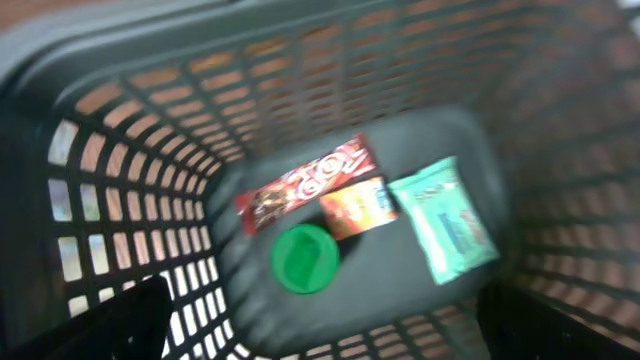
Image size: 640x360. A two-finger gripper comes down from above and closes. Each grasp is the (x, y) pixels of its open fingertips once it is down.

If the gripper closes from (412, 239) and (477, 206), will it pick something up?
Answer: Yes

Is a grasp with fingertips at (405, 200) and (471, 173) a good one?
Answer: No

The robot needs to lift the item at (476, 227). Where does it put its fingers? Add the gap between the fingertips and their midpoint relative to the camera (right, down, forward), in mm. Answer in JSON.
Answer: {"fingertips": [[409, 235], [477, 203]], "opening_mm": 90, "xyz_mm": [144, 46, 383]}

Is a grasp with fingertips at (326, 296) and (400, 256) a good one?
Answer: No

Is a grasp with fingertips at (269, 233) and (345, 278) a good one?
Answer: Yes

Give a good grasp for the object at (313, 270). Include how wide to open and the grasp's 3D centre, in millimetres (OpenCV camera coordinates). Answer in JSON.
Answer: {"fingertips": [[273, 230], [339, 282]], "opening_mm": 85, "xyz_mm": [-16, 77, 332]}

